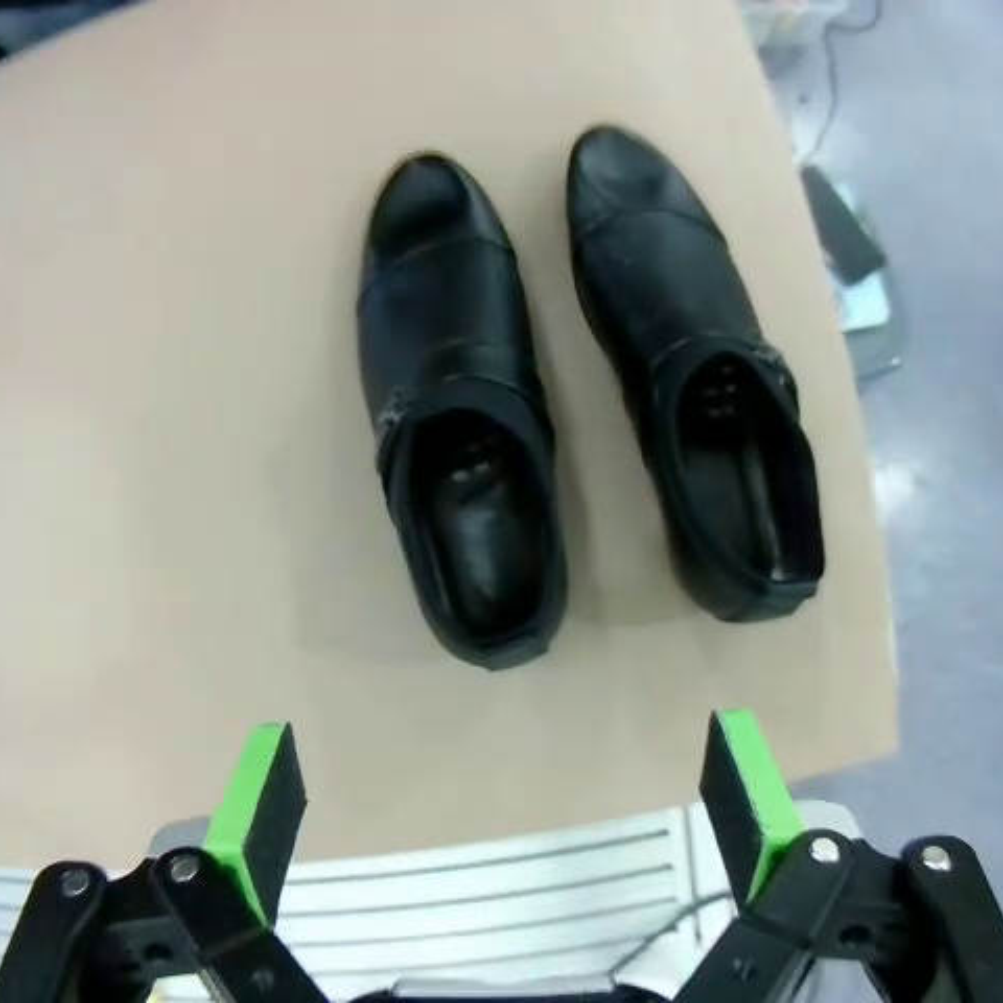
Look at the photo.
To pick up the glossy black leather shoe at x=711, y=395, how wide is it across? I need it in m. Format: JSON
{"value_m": 0.068}

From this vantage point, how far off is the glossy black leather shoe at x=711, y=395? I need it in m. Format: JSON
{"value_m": 0.349}

